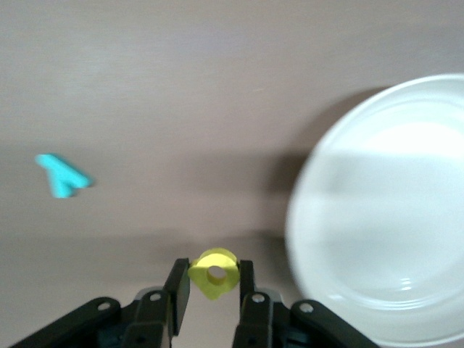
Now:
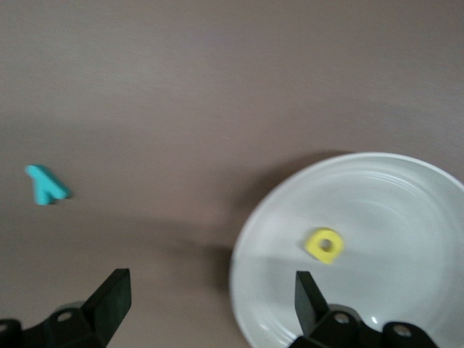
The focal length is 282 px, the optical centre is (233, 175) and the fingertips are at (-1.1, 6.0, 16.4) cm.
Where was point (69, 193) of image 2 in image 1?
[91, 181]
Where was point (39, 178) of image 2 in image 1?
[54, 168]
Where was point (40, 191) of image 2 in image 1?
[57, 183]
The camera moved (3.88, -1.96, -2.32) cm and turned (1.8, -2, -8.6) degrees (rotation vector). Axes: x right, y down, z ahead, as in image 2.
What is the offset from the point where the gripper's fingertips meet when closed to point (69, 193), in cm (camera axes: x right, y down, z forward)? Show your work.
Same point in image 1: (91, 181)
Lens distortion: small
With the camera's turn undone = (91, 181) rotated by (-1.8, 2, 8.6) degrees = (103, 169)
Disparity in x = 103 - 69 = 34 px
Pixels from centre = 103 - 233 = -130 px
Depth = (focal length · move right - pixels from centre · move ahead) / disparity = (282 · 3.88 - (-130) · (-2.32)) / 34 = (1094.16 - 301.6) / 34 = 792.56 / 34 = 23.3 cm
Right of the camera ≈ -13.8 cm
Down from the camera ≈ 1.5 cm
From the fingertips = (right, down, depth) - fingertips = (-13.8, 1.5, 23.3) - (-1.1, 6.0, 16.4) = (-12.7, -4.5, 6.9) cm
Would the fingertips close on that exact spot? no
